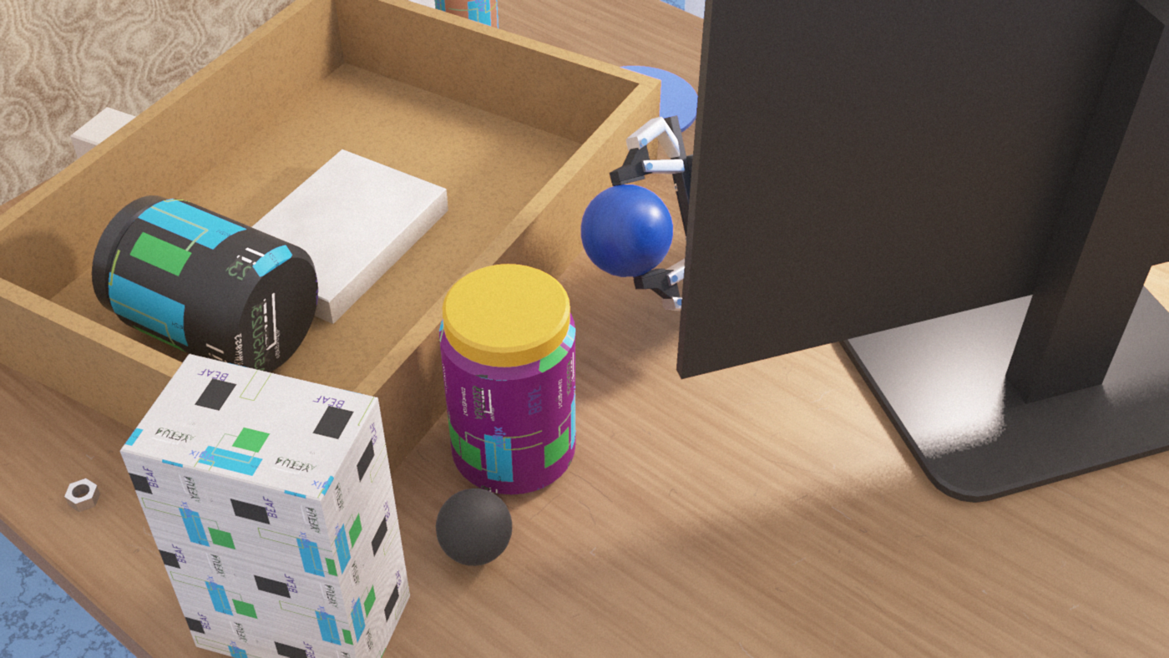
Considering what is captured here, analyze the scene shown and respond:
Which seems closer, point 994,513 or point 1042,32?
point 1042,32

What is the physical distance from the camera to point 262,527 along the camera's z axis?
586mm

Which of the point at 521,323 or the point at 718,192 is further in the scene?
the point at 521,323

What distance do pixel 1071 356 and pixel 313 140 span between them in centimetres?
57.7

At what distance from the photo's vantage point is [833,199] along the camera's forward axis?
66.3 centimetres

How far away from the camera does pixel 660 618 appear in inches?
27.79

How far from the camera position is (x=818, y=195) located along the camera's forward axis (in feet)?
2.158

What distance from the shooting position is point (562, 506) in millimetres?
760

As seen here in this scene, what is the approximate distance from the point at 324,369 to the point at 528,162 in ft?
0.825

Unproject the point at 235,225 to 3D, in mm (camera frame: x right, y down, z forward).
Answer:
(-218, -65, 806)

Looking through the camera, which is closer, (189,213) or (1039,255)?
(1039,255)

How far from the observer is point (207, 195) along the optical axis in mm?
958

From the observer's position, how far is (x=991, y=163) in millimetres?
682

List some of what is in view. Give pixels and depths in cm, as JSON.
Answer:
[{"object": "box", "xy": [271, 513], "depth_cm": 57.5}, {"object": "nut", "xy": [81, 489], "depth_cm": 76.2}]

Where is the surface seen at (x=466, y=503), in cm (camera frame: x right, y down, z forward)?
(-6.5, 9.5, 70.8)

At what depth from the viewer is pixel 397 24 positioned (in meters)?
1.024

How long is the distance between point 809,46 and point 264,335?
15.30 inches

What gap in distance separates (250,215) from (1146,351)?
0.625 m
